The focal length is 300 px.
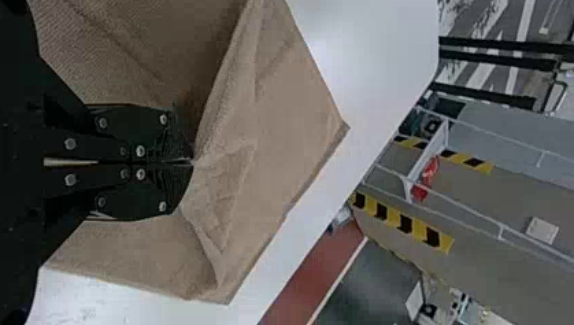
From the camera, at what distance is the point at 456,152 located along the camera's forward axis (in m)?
2.18

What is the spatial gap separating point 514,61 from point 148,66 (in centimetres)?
228.8

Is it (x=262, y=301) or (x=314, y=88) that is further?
(x=262, y=301)

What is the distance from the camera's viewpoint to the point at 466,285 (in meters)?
2.12

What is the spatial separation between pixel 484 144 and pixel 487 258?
83.6cm

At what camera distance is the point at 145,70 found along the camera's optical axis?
248 mm

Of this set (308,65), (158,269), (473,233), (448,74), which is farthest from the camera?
(448,74)

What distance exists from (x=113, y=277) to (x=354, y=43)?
1.363 ft

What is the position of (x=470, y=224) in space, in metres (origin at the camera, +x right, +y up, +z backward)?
(1.167, -0.392, -1.860)

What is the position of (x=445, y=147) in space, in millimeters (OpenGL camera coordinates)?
(1213, 116, -2238)

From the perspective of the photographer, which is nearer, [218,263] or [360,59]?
[218,263]

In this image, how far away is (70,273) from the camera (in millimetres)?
265

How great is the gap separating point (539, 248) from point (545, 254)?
0.04 metres

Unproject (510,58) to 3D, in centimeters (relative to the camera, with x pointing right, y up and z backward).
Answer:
(141.7, 66.2, -184.1)

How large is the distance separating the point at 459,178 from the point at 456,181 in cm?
3.0

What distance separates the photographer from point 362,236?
9.507ft

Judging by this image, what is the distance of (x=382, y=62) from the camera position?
0.51 metres

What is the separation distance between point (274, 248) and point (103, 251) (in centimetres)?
25.5

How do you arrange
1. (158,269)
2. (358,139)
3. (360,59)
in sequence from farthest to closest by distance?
(358,139) → (360,59) → (158,269)

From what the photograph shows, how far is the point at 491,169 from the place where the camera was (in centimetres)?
201.5

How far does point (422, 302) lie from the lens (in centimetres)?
688.5

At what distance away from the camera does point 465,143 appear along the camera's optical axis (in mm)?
2189
